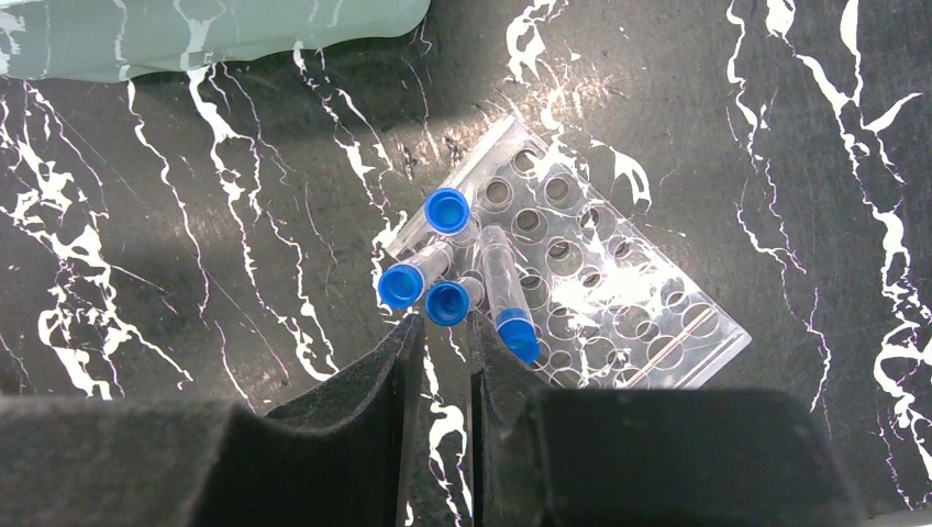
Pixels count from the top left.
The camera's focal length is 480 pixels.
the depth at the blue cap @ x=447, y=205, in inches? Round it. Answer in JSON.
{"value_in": 6}
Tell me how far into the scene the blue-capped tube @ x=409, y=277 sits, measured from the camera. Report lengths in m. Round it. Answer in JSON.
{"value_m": 0.15}
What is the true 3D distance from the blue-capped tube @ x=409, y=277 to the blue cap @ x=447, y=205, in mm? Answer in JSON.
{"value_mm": 25}
